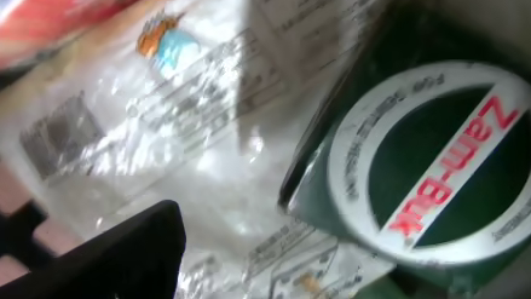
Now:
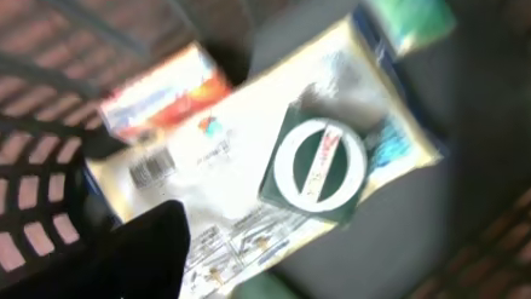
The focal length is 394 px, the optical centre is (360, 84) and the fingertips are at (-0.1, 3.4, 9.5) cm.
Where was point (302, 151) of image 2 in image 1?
[396, 137]
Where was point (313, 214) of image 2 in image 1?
[404, 266]
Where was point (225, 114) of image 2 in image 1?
[205, 6]
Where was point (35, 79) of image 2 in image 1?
out of view
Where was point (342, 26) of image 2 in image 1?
out of view
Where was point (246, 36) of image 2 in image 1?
out of view
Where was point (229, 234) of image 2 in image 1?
[244, 269]
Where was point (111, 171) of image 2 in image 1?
out of view
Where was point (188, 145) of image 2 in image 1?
[124, 90]
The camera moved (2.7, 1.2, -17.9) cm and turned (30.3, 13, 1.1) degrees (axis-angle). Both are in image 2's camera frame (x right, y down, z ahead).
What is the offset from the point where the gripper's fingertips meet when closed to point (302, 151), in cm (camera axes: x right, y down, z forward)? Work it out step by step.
In image 1: (396, 137)
Lens distortion: small
Corrected for the turn = (396, 137) rotated by (-30.3, -13, -1.1) degrees = (305, 393)
Parallax in y = 393 - 151 = 242 px
Pixels from centre = 393 - 84 = 309 px
Depth = (focal length * move down - pixels from centre * move ahead) / parallax = (394 * 1.2 - 309 * (-17.9)) / 242 = (472.8 - (-5531.1)) / 242 = 6003.9 / 242 = 24.8 cm
Right of the camera = (x - centre x) * depth / focal length = (302 - 360) * 24.8 / 394 = -3.7 cm
Down from the camera = (y - centre y) * depth / focal length = (151 - 84) * 24.8 / 394 = 4.2 cm
Offset = (right, down, depth) - fingertips = (-3.7, 4.2, 24.8) - (-0.1, 3.4, 9.5) = (-3.6, 0.8, 15.3) cm
Between the fingers? no
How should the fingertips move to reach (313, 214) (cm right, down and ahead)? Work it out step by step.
In image 1: (404, 266)
Lens distortion: small
Corrected for the turn = (404, 266) rotated by (-30.3, -13, -1.1) degrees = (319, 647)
Parallax in y = 647 - 214 = 433 px
Pixels from centre = 647 - 84 = 563 px
Depth = (focal length * move down - pixels from centre * move ahead) / parallax = (394 * 1.2 - 563 * (-17.9)) / 433 = (472.8 - (-10077.7)) / 433 = 10550.5 / 433 = 24.4 cm
Right of the camera = (x - centre x) * depth / focal length = (313 - 360) * 24.4 / 394 = -2.9 cm
Down from the camera = (y - centre y) * depth / focal length = (214 - 84) * 24.4 / 394 = 8.1 cm
Offset = (right, down, depth) - fingertips = (-2.9, 8.1, 24.4) - (-0.1, 3.4, 9.5) = (-2.8, 4.7, 14.9) cm
Between the fingers? no
